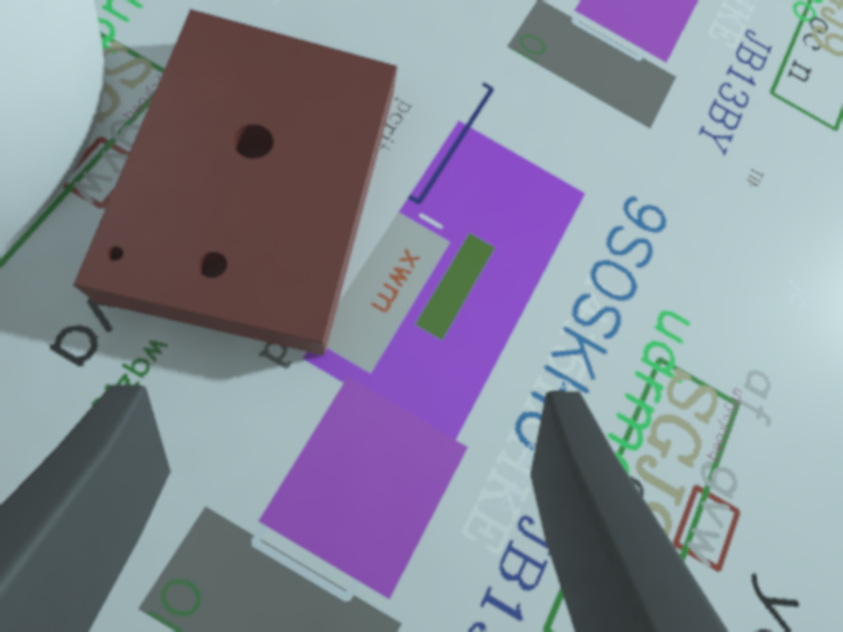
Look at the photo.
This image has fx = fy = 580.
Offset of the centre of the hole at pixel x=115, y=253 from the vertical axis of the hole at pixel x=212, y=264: 2.9 cm
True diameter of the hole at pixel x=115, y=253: 0.5 cm
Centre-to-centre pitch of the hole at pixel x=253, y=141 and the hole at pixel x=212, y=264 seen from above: 4.7 cm
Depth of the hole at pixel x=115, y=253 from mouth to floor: 0.7 cm
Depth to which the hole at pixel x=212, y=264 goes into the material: 1.0 cm
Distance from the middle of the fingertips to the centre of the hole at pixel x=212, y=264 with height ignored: 7.3 cm
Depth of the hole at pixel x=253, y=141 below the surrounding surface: 1.3 cm
